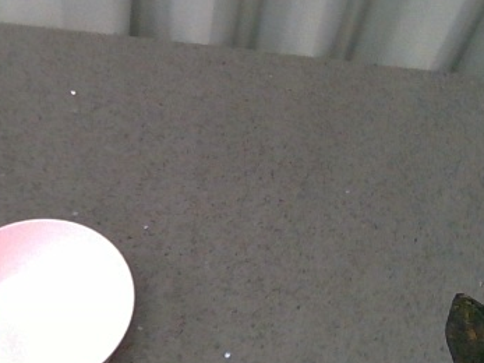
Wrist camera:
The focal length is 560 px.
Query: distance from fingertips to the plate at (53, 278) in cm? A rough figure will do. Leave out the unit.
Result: 30
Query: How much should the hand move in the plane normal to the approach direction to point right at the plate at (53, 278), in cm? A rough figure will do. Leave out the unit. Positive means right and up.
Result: (-9, -18)
